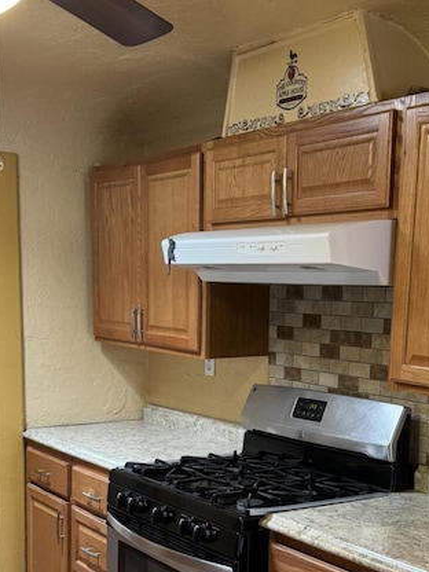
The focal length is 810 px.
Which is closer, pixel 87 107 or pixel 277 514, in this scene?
pixel 277 514

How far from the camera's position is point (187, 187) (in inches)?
122

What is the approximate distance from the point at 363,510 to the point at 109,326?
5.70 feet

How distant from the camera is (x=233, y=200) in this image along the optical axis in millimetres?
2857

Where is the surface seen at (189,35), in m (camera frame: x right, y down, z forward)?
(-0.08, -0.80, 2.78)

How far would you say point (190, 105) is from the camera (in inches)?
141

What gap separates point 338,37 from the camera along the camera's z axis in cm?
255

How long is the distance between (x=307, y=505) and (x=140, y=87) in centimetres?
193

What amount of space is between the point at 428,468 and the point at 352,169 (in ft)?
3.11

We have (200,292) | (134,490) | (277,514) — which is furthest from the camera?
(200,292)

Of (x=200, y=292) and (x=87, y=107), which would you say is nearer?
(x=200, y=292)

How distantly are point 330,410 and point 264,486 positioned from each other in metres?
0.44

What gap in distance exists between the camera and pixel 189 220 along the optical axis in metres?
3.09

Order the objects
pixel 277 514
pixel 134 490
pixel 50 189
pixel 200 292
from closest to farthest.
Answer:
pixel 277 514 < pixel 134 490 < pixel 200 292 < pixel 50 189

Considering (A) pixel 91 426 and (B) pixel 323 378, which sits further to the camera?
(A) pixel 91 426

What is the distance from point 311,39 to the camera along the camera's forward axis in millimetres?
2646

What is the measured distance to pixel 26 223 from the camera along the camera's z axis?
3.65m

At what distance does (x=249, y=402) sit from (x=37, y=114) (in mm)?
1581

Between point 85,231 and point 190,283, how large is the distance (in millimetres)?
895

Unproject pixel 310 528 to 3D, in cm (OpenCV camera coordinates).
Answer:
(25, 63, 205)

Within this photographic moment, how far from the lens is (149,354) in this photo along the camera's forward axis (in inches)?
157

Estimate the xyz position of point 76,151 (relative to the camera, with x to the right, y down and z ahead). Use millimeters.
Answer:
(-623, -593, 3786)

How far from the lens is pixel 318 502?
2306 mm
